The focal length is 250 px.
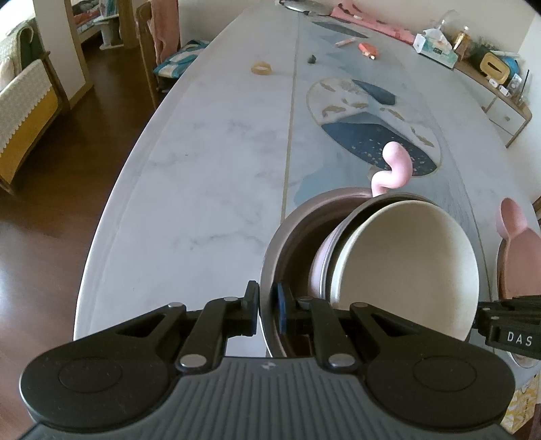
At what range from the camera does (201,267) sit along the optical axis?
21.7cm

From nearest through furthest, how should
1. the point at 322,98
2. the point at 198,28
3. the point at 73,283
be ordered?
1. the point at 322,98
2. the point at 73,283
3. the point at 198,28

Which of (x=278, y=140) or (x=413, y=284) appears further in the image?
(x=278, y=140)

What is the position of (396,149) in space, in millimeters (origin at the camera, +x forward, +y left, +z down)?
(150, -87, -51)

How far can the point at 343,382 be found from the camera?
0.051 m

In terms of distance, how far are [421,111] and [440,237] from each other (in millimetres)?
400

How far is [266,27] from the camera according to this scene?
0.521 m

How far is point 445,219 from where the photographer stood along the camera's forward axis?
0.446ft

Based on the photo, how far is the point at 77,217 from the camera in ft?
3.281

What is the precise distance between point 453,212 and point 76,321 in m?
0.466

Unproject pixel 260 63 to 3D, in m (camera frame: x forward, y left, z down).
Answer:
(0.372, 0.013, -0.278)

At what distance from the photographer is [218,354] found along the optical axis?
64 mm

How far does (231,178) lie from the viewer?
0.872ft

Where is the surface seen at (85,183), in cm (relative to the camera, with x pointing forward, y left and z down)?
(109.2, 98.1, -22.4)

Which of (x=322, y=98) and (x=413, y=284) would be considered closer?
(x=413, y=284)

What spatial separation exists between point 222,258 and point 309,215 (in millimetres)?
98

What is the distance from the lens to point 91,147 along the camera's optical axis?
1210mm

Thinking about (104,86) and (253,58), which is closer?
(253,58)

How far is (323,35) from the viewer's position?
1.773 ft

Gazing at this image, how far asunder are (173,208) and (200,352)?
20.1 cm

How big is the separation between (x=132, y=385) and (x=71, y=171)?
1.579 m

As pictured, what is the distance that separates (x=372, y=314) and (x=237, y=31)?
664mm

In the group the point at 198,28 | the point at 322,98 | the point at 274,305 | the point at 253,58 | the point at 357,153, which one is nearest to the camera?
the point at 274,305
